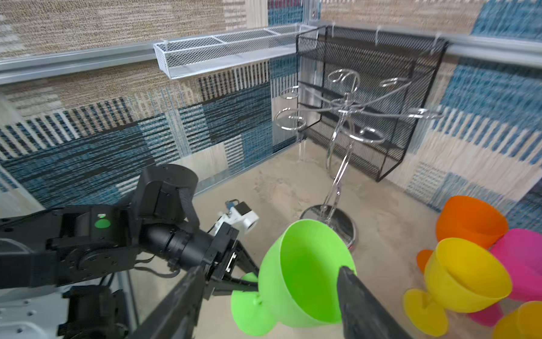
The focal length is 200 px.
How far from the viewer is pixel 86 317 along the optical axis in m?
0.30

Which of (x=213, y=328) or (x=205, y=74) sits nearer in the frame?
(x=213, y=328)

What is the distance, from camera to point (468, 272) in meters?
0.34

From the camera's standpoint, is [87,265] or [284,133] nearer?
[87,265]

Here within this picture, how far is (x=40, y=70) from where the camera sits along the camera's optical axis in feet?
1.19

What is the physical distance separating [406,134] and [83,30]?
0.77 meters

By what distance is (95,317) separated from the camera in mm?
306

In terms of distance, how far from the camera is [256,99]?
0.70m

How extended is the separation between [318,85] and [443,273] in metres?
0.61

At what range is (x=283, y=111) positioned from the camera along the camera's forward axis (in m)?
0.80

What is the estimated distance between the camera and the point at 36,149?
42.7cm

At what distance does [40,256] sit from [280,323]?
0.37 m

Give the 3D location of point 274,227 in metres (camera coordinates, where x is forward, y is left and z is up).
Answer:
(0.560, -0.010, -0.147)

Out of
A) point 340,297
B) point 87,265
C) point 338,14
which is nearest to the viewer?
point 340,297

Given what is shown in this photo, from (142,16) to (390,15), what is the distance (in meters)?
0.57

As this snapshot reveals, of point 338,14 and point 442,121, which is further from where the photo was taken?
point 338,14

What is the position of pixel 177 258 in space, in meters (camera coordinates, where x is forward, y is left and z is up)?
(0.295, 0.134, -0.118)

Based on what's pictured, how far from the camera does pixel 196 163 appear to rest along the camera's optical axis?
678mm

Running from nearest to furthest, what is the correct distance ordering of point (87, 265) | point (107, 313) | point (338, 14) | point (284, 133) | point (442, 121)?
point (87, 265) → point (107, 313) → point (442, 121) → point (338, 14) → point (284, 133)

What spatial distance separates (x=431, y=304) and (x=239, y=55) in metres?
0.68

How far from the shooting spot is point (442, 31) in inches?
17.09

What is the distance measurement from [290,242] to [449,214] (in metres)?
0.33

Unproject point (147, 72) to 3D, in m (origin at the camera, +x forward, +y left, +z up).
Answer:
(0.479, 0.295, 0.217)
